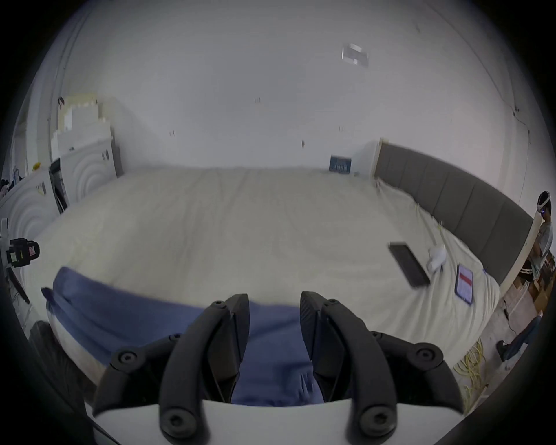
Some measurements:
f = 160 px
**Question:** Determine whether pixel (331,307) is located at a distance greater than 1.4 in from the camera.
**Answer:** yes

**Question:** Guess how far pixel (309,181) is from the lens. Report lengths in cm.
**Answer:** 84.0 cm or so.

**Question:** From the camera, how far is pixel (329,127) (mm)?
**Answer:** About 1026 mm from the camera.

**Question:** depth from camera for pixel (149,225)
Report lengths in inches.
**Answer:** Looks like 16.1 in.

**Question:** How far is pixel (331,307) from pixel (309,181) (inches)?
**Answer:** Estimated: 32.0 in.

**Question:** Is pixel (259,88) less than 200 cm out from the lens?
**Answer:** yes

